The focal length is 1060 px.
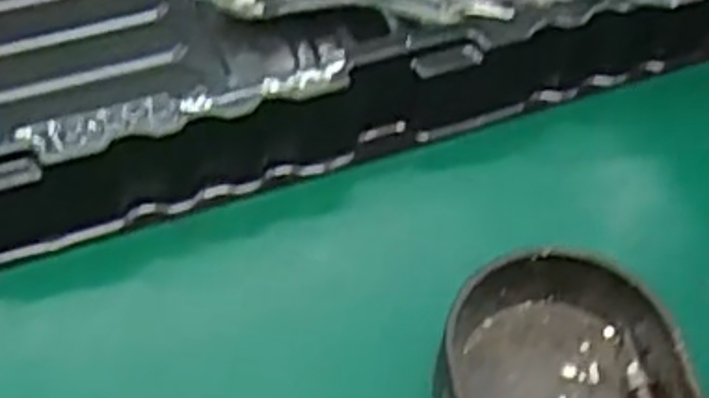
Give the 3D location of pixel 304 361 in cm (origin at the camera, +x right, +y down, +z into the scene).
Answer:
(-1.7, 5.5, 36.2)

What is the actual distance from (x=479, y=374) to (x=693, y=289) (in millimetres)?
99

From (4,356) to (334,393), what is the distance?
0.348 feet

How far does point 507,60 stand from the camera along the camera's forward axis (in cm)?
40.0

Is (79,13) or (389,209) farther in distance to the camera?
(79,13)

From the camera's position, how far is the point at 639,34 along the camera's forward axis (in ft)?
1.363

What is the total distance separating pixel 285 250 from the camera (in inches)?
15.23

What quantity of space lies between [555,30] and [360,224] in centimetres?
10.6

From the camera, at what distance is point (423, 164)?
0.411 meters

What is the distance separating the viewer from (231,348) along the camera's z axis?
362mm

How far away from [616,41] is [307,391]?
7.29 inches

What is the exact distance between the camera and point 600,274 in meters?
0.341

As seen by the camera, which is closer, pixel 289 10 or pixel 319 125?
pixel 319 125

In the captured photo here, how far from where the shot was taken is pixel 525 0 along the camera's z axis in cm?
42.7

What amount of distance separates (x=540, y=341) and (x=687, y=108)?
0.523 feet

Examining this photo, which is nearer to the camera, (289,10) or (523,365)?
(523,365)

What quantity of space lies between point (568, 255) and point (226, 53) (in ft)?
0.591

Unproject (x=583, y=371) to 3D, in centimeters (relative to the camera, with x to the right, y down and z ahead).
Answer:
(7.5, 5.6, 34.1)

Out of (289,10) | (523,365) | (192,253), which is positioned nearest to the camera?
(523,365)

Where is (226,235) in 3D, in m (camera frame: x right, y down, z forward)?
(-0.046, 0.013, 0.387)

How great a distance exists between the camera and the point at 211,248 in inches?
15.09

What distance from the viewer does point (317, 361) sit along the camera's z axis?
362mm

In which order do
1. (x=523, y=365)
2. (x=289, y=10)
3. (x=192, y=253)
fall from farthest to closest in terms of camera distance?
(x=289, y=10)
(x=192, y=253)
(x=523, y=365)
